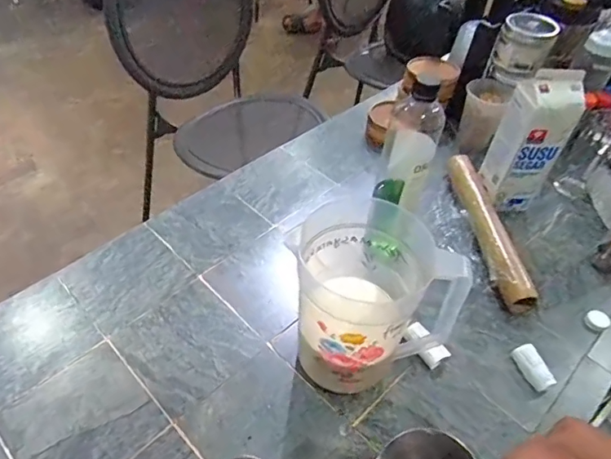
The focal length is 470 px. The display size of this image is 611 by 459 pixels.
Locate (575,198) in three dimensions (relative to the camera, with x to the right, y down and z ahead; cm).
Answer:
(48.1, -5.4, 84.8)

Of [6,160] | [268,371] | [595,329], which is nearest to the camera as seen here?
[268,371]

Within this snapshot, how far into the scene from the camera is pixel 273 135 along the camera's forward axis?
1526 millimetres

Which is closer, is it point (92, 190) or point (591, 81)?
point (591, 81)

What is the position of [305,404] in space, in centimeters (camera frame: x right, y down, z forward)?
(0.0, 21.2, 55.7)

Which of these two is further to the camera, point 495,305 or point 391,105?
point 391,105

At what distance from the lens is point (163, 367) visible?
1.896ft

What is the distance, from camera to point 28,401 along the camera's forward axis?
0.541 m

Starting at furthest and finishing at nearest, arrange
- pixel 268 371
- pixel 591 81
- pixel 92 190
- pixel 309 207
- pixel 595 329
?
pixel 92 190
pixel 591 81
pixel 309 207
pixel 595 329
pixel 268 371

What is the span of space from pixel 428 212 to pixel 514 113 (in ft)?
0.650

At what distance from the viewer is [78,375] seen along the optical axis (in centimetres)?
56.5

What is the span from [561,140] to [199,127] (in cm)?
108.0

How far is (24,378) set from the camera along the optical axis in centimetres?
56.1

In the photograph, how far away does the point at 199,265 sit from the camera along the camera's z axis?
0.691 meters

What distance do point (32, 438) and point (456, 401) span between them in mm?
498

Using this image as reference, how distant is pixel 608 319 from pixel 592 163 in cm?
32.8

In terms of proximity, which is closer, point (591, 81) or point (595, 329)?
point (595, 329)

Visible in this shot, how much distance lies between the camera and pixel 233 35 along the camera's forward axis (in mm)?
1291

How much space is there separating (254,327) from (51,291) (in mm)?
295

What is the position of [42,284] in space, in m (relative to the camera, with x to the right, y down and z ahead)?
(-0.381, 0.080, 0.661)

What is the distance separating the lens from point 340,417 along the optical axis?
550mm

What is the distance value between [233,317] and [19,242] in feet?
5.729

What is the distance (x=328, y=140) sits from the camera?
0.923 meters
